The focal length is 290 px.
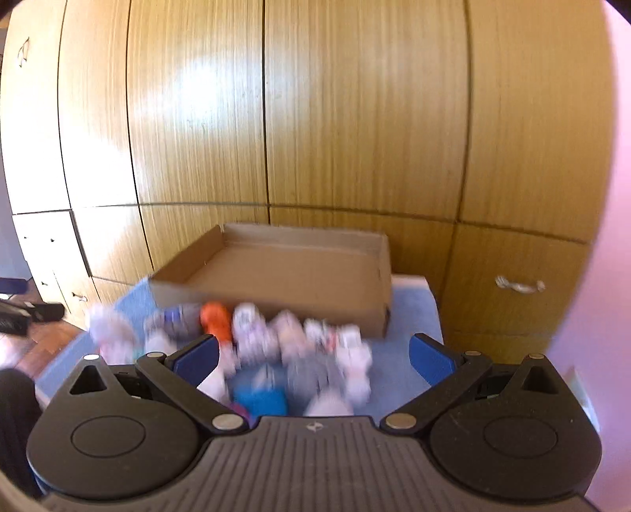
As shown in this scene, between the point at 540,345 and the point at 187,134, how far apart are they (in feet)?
2.917

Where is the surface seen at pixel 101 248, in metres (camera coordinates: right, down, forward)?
(-0.624, -0.057, 0.673)

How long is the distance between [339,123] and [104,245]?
2.291 ft

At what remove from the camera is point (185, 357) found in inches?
3.71

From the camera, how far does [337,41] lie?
352 millimetres

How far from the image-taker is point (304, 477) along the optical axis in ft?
0.135

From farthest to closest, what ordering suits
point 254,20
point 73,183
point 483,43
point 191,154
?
1. point 73,183
2. point 191,154
3. point 254,20
4. point 483,43

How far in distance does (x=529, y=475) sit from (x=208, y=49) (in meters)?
0.603

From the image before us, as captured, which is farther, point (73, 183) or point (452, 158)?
point (73, 183)

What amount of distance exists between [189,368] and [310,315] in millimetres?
221

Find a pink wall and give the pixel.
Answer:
(592,275)

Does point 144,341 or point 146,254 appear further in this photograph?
point 146,254

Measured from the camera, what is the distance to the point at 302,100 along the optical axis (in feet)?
1.356

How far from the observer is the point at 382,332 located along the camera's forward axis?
0.307 m

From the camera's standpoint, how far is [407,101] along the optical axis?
380 millimetres

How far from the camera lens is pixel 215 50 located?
0.386m

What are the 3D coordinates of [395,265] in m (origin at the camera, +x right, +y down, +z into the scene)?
(0.138, -0.005, 0.516)

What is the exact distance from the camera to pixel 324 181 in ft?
1.552
